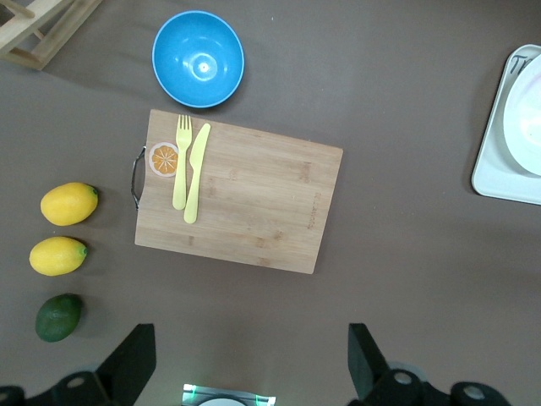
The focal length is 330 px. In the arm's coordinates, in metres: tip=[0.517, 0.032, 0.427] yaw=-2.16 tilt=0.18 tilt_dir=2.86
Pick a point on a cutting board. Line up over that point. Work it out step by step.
Cutting board: pixel (267, 186)
Where the gripper would land: (253, 180)
Error right in the image ≈ 0.024 m
Error up in the image ≈ -0.012 m
Image right, in the arm's axes = (cos(yaw), sin(yaw)) = (cos(-2.16), sin(-2.16)) = (-0.556, -0.831)
Image up, in the arm's axes = (-sin(yaw), cos(yaw)) = (0.831, -0.556)
Move = error right × image right + error up × image up = 0.024 × (-0.556, -0.831) + (-0.012) × (0.831, -0.556) = (-0.023, -0.013) m
New position = tip + move = (0.517, 0.032) + (-0.023, -0.013) = (0.494, 0.019) m
Length of the move = √((-0.023)² + (-0.013)²) = 0.026 m
Lined up before moving (within 0.02 m)? 0.026 ≥ 0.02, so no
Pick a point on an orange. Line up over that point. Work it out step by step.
Orange: pixel (164, 152)
Where the gripper would land: (253, 180)
Error right in the image ≈ -0.149 m
Error up in the image ≈ 0.052 m
Image right, in the arm's axes = (cos(yaw), sin(yaw)) = (cos(-2.16), sin(-2.16)) = (-0.556, -0.831)
Image up, in the arm's axes = (-sin(yaw), cos(yaw)) = (0.831, -0.556)
Move = error right × image right + error up × image up = -0.149 × (-0.556, -0.831) + 0.052 × (0.831, -0.556) = (0.126, 0.095) m
New position = tip + move = (0.517, 0.032) + (0.126, 0.095) = (0.643, 0.127) m
Length of the move = √(0.126² + 0.095²) = 0.158 m
Lined up before moving (within 0.02 m)? 0.158 ≥ 0.02, so no
